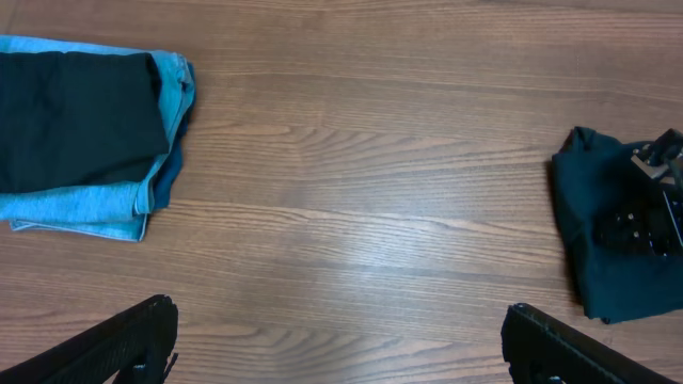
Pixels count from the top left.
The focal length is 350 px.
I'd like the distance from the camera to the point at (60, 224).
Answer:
~17.4 inches
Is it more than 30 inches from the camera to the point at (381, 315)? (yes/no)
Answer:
No
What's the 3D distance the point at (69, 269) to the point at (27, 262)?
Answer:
~2.4 inches
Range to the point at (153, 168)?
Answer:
~16.8 inches
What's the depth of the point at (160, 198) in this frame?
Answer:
~18.7 inches
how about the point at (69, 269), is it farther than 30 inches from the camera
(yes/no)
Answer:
No
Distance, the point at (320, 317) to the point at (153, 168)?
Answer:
~11.2 inches
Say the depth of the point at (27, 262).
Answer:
~18.5 inches
